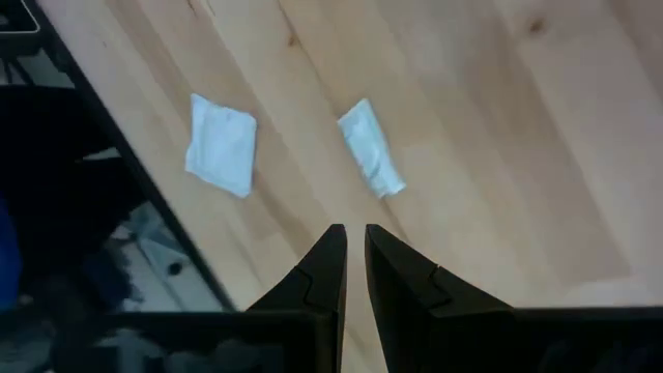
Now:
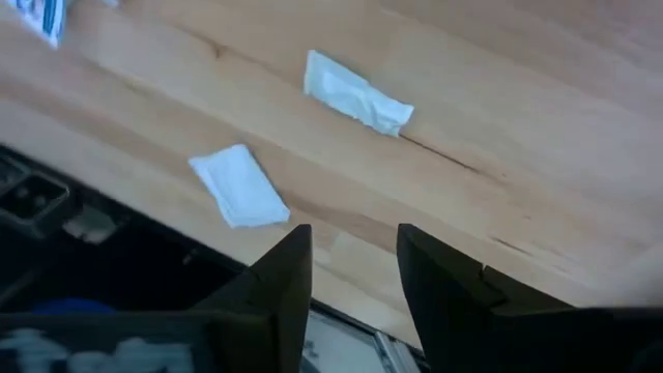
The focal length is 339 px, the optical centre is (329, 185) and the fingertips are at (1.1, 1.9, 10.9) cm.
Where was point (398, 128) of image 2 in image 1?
[384, 193]
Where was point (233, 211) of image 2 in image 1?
[200, 161]
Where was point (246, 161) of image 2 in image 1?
[245, 130]
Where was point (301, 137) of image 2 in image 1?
[306, 147]
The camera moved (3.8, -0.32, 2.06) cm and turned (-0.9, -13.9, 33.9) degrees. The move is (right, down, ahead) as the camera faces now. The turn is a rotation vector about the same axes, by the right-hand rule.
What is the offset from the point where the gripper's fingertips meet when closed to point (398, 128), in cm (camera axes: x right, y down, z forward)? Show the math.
Match in image 1: (384, 193)
Lens distortion: small
Without the rotation = (384, 193) rotated by (0.9, 13.9, -33.9) degrees = (462, 129)
Shift in x = 462 - 398 = 64 px
Pixels from centre = 462 - 329 = 133 px
Depth = (focal length * move right - pixels from centre * move ahead) / shift = (339 * 3.8 - 133 * 2.06) / 64 = (1288.2 - 273.98) / 64 = 1014.22 / 64 = 15.8 cm
Right of the camera = (x - centre x) * depth / focal length = (398 - 329) * 15.8 / 339 = 3.2 cm
Down from the camera = (y - centre y) * depth / focal length = (128 - 185) * 15.8 / 339 = -2.7 cm
From the fingertips = (right, down, depth) - fingertips = (3.2, -2.7, 15.8) - (1.1, 1.9, 10.9) = (2.1, -4.6, 4.9) cm
Is that point where the fingertips would close? no
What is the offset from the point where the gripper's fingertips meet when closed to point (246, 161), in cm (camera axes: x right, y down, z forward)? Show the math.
Match in image 1: (245, 130)
Lens distortion: small
Without the rotation = (245, 130) rotated by (0.9, 13.9, -33.9) degrees = (307, 158)
Shift in x = 307 - 246 = 61 px
Pixels from centre = 307 - 329 = -22 px
Depth = (focal length * move right - pixels from centre * move ahead) / shift = (339 * 3.8 - (-22) * 2.06) / 61 = (1288.2 - (-45.32)) / 61 = 1333.52 / 61 = 21.9 cm
Right of the camera = (x - centre x) * depth / focal length = (246 - 329) * 21.9 / 339 = -5.4 cm
Down from the camera = (y - centre y) * depth / focal length = (161 - 185) * 21.9 / 339 = -1.6 cm
From the fingertips = (right, down, depth) - fingertips = (-5.4, -1.6, 21.9) - (1.1, 1.9, 10.9) = (-6.5, -3.5, 11.0) cm
Is that point where the fingertips would close? no
